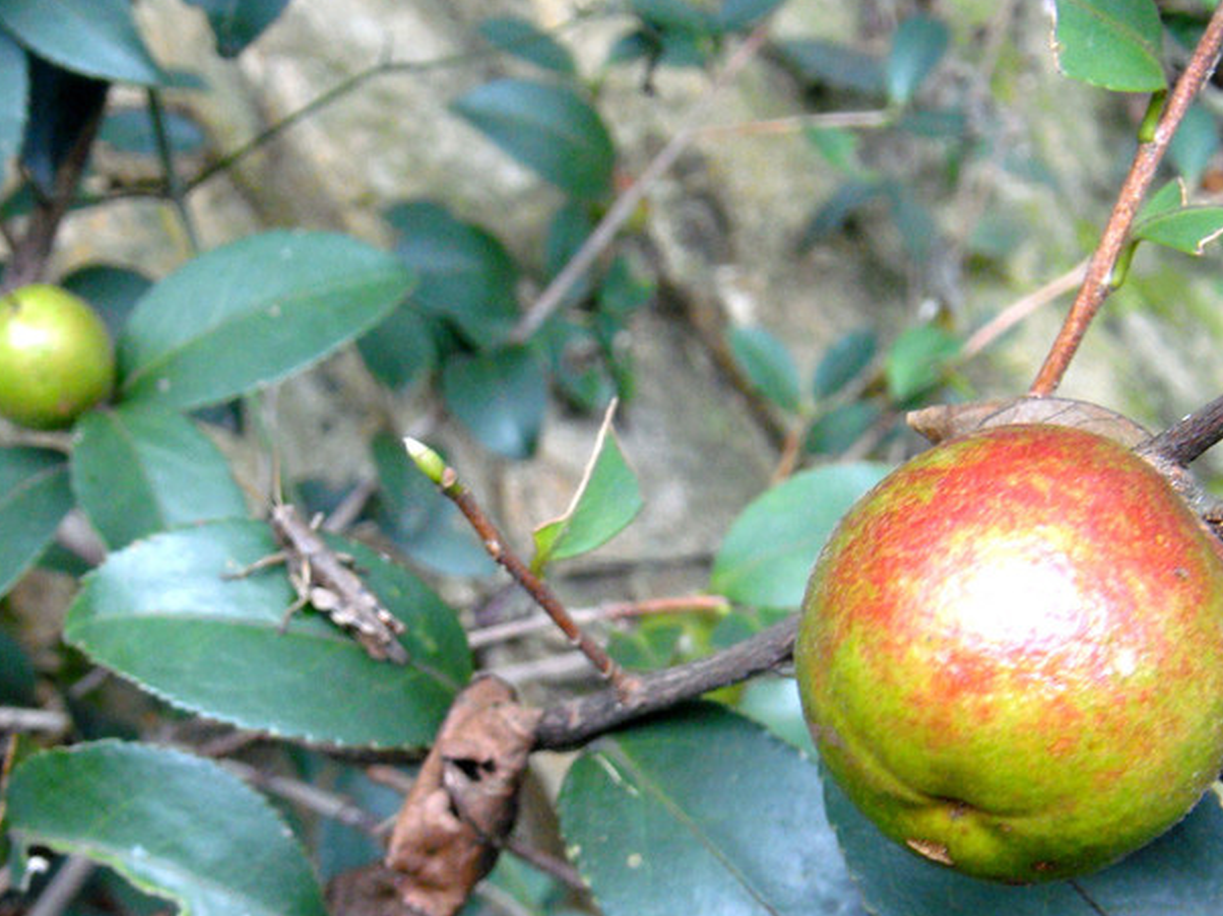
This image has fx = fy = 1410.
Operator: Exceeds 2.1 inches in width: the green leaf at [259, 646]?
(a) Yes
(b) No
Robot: (b) No
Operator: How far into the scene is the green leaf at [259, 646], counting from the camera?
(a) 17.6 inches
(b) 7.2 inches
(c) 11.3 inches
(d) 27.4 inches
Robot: (b) 7.2 inches
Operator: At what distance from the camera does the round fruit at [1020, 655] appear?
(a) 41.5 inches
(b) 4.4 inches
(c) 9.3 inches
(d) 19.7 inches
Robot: (b) 4.4 inches
